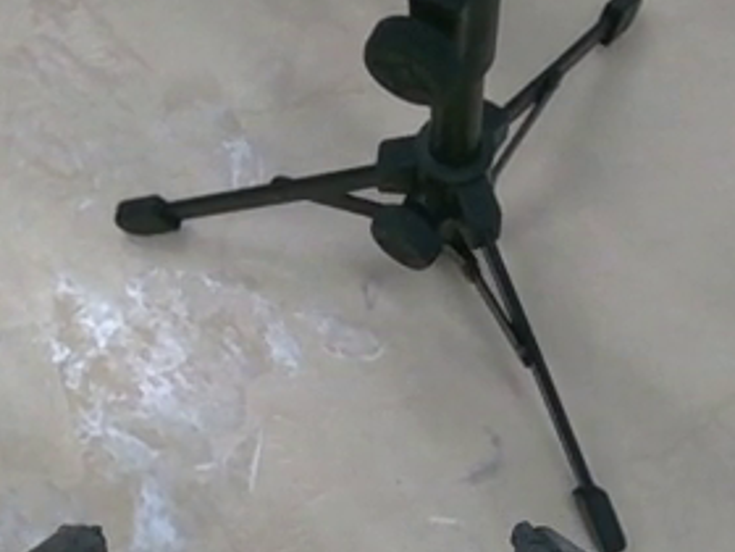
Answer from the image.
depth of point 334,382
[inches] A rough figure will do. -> 15 in
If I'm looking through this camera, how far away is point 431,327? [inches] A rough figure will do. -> 15 in
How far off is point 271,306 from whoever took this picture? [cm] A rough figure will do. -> 39 cm
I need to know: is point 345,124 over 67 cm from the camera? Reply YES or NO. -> NO
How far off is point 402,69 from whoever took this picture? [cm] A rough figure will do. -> 25 cm
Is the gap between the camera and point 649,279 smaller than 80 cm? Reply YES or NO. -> YES
